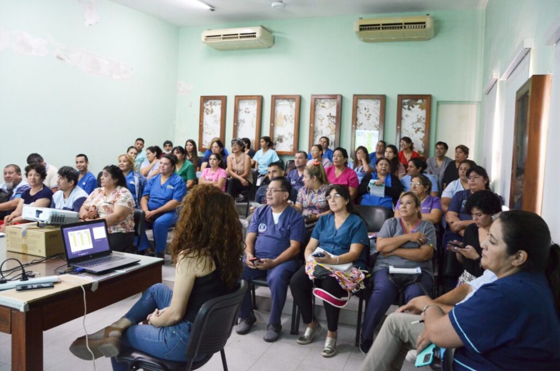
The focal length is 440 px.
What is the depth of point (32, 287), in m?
1.90
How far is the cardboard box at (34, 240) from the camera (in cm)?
254.9
